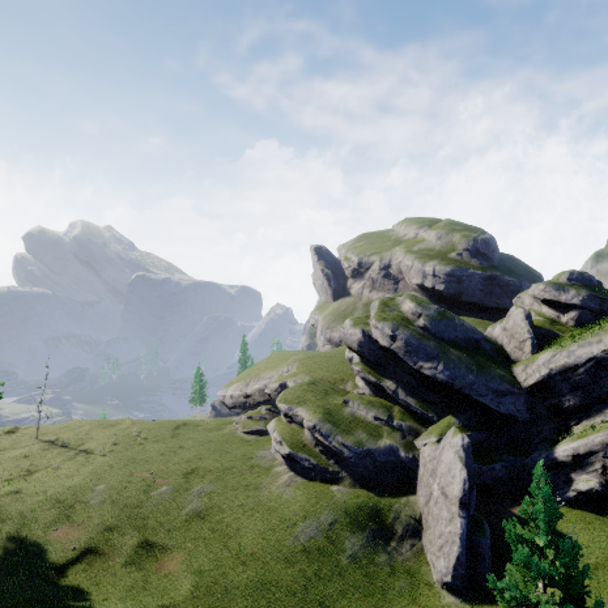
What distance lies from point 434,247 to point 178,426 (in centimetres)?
4432

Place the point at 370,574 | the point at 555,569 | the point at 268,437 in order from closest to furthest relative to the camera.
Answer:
the point at 555,569 < the point at 370,574 < the point at 268,437

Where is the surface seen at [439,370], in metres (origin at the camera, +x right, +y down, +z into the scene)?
(11.42, 5.46, 34.28)

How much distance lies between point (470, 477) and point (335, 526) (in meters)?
10.1

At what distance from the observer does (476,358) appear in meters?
34.9

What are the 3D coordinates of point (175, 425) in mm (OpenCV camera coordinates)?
(-14485, 13902, 51191)

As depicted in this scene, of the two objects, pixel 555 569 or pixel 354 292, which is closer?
pixel 555 569

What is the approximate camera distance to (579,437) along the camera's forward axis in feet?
92.5

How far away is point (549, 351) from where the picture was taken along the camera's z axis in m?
31.4

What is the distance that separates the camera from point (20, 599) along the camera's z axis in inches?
929

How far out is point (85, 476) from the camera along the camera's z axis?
125ft

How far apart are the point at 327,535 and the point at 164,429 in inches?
1018

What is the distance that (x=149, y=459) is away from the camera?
136ft

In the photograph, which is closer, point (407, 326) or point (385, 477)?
point (385, 477)

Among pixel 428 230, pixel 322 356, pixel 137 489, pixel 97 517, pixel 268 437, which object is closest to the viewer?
pixel 97 517

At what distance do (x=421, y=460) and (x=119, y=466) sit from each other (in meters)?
26.5

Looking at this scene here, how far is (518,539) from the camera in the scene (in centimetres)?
1526

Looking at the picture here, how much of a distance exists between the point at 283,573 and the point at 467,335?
75.5 ft

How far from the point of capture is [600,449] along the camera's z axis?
27.2 meters

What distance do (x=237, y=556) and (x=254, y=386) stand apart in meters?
28.3

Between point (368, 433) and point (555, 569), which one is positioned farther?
point (368, 433)

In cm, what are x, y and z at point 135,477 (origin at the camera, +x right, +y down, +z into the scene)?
(-1390, 1447, 3778)

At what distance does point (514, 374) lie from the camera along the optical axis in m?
34.1
